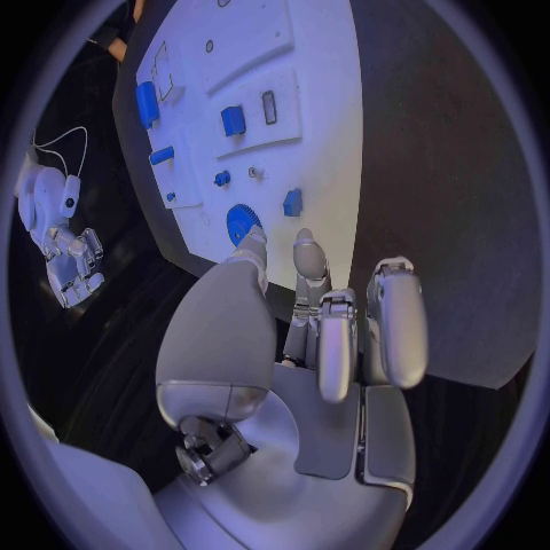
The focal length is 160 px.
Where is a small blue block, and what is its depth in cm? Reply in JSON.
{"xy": [292, 206], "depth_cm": 13.7}
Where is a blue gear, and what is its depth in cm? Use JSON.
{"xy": [241, 218], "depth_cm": 19.2}
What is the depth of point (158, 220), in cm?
39.0
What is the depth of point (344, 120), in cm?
9.5
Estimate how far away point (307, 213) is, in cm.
15.8
